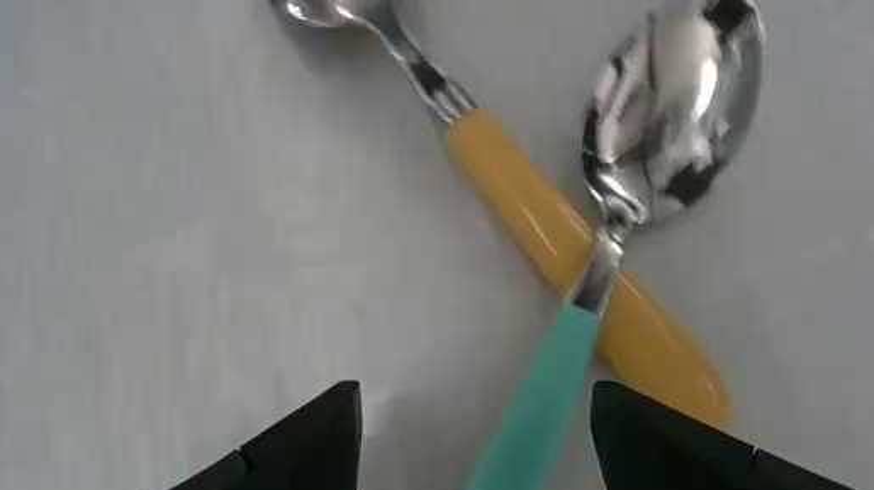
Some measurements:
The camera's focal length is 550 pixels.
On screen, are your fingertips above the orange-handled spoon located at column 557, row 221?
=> No
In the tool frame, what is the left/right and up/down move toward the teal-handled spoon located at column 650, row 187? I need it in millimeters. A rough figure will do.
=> Right by 47 mm, then up by 37 mm
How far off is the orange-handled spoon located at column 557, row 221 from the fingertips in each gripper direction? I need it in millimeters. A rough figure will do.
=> Right by 23 mm, then up by 29 mm, then forward by 44 mm
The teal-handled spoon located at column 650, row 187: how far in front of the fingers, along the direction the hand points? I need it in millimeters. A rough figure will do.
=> 45 mm
